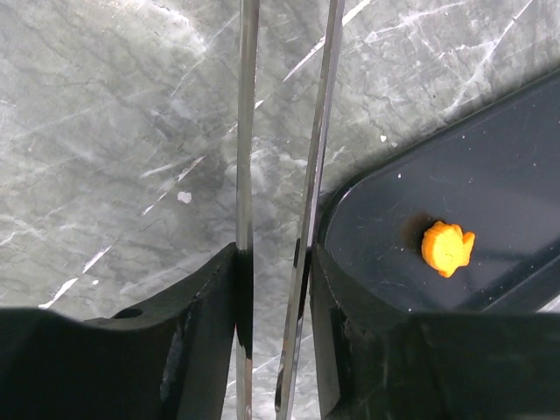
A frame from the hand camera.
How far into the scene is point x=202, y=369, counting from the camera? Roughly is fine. I'd say 0.08m.
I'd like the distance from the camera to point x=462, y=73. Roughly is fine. Its depth is about 0.22m.
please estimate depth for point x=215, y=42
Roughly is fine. Estimated at 0.15m.
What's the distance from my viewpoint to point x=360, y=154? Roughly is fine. It's roughly 0.21m from the lens.
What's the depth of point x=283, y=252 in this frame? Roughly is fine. It's about 0.21m away.
